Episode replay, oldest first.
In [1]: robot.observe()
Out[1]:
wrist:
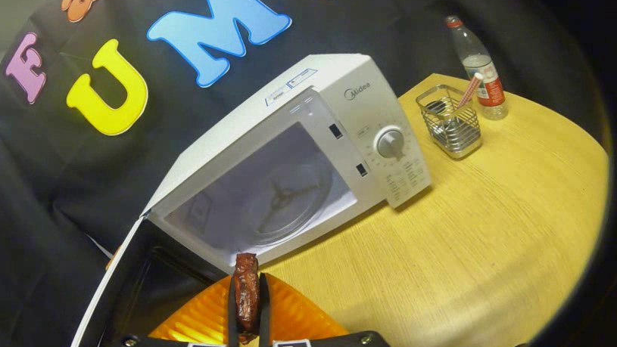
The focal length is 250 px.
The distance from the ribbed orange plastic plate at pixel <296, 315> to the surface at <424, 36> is 0.820 metres.
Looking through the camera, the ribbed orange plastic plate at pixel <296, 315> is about 0.091 metres away.
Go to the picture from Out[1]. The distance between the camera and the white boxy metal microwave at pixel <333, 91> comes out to 0.234 metres.
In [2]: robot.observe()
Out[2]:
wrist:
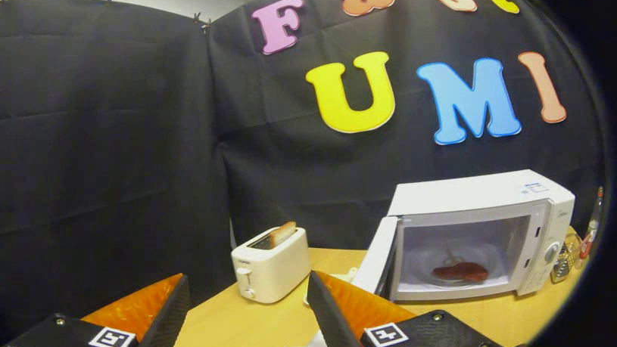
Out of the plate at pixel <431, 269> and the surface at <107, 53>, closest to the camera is the plate at pixel <431, 269>.
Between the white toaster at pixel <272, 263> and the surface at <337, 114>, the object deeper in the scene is the surface at <337, 114>.
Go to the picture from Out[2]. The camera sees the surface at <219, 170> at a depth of 0.962 metres.
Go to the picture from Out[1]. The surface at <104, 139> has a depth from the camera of 0.609 metres.
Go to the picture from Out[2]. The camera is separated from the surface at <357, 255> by 0.747 metres.
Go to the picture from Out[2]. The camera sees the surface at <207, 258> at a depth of 0.864 metres.
